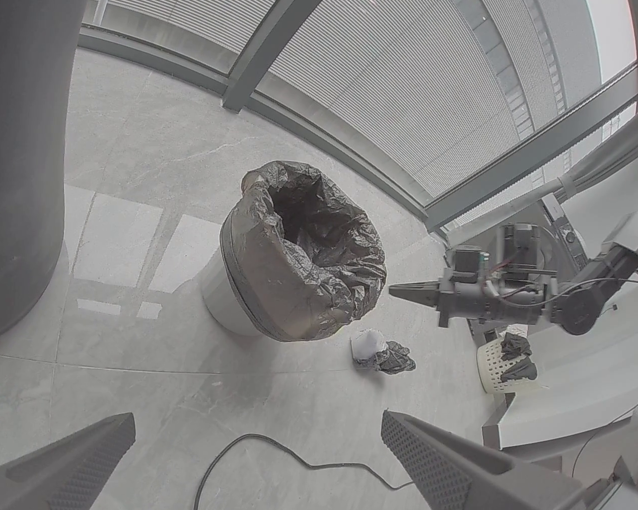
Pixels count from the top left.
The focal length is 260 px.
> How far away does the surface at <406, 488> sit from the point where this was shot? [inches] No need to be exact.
22 inches
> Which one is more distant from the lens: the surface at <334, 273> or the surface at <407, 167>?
the surface at <407, 167>
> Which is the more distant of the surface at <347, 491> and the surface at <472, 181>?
the surface at <472, 181>
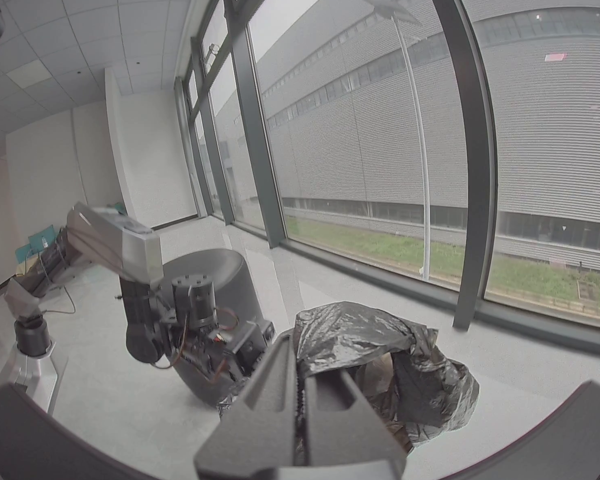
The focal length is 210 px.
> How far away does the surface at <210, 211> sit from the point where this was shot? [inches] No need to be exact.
148 inches
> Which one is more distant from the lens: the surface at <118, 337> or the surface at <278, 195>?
the surface at <278, 195>
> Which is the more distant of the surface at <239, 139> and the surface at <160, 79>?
the surface at <160, 79>
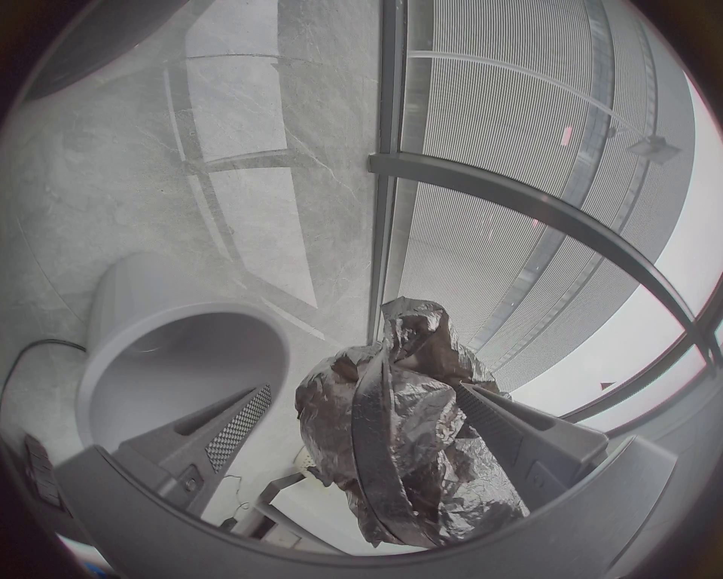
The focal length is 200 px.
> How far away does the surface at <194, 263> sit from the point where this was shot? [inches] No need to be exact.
11 inches
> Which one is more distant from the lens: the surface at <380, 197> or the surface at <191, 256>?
the surface at <380, 197>
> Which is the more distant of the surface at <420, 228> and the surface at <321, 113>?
the surface at <420, 228>
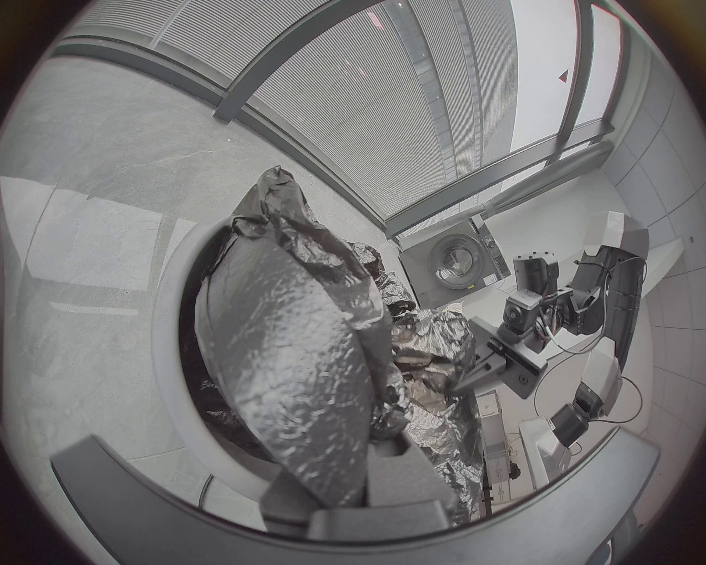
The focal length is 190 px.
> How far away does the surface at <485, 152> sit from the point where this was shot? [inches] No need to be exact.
40 inches
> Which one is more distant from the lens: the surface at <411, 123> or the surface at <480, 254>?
the surface at <480, 254>
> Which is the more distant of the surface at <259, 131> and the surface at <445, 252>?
the surface at <445, 252>
